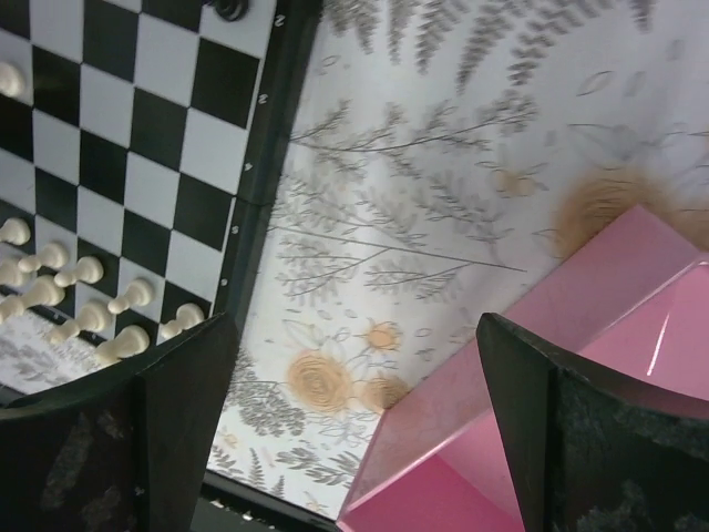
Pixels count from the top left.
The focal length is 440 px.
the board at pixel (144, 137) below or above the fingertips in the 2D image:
above
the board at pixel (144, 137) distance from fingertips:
151 mm
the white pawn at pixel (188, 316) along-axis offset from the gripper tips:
54 mm
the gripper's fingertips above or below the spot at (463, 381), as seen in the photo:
above
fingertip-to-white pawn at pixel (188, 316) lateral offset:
left: 92 mm
